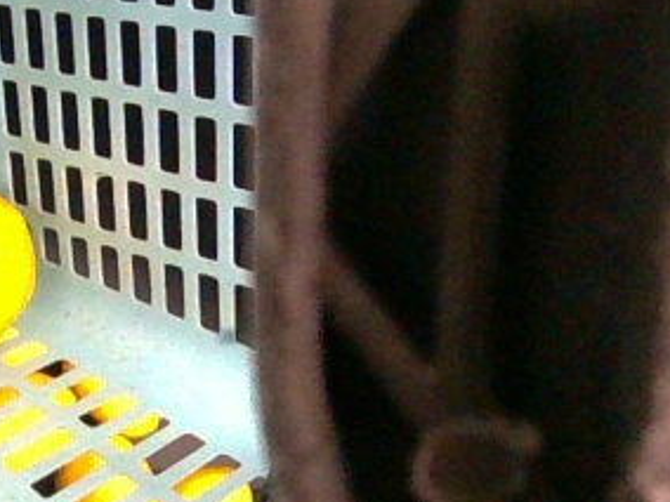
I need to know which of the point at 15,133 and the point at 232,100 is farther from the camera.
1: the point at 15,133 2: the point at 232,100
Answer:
1
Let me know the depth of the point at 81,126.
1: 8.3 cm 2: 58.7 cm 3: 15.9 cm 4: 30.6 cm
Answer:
4
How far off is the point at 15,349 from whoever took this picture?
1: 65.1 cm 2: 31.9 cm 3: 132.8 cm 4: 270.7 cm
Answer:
2
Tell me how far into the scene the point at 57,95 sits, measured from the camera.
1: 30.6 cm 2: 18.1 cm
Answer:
1
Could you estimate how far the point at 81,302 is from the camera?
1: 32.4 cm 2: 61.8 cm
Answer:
1
